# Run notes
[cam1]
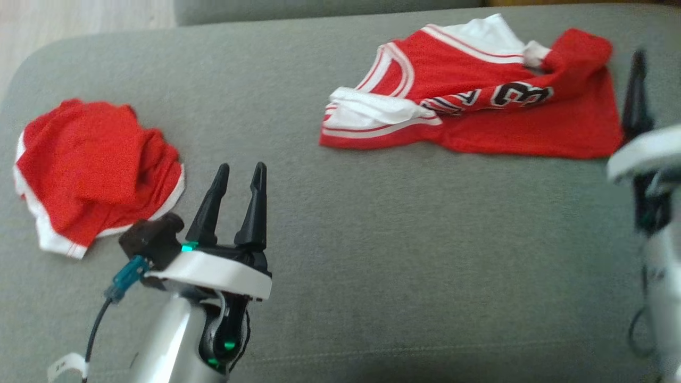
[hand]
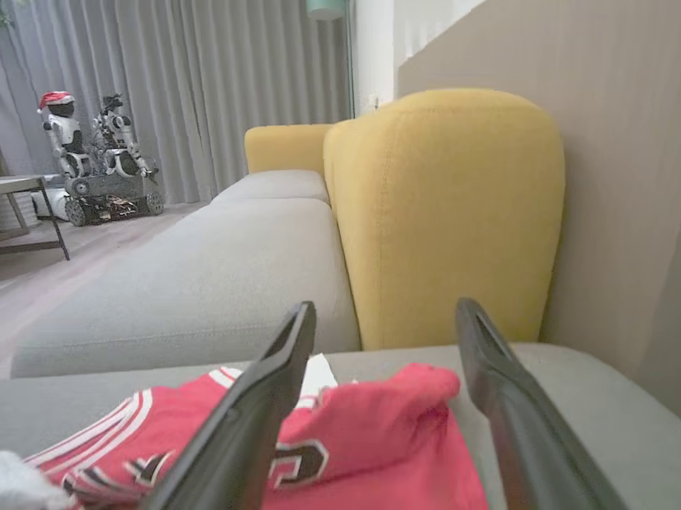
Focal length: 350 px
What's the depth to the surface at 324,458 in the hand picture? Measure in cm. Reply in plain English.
Judging by eye, the surface at 324,458 in the hand picture is 21.9 centimetres from the camera.
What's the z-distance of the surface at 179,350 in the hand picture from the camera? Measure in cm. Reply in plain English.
Measured from the camera, the surface at 179,350 in the hand picture is 56.8 centimetres away.
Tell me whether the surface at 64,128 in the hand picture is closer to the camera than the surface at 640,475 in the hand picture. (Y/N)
N
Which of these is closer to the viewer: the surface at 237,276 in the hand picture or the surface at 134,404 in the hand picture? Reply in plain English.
When the surface at 237,276 in the hand picture and the surface at 134,404 in the hand picture are compared by distance to the camera, the closer is the surface at 134,404 in the hand picture.
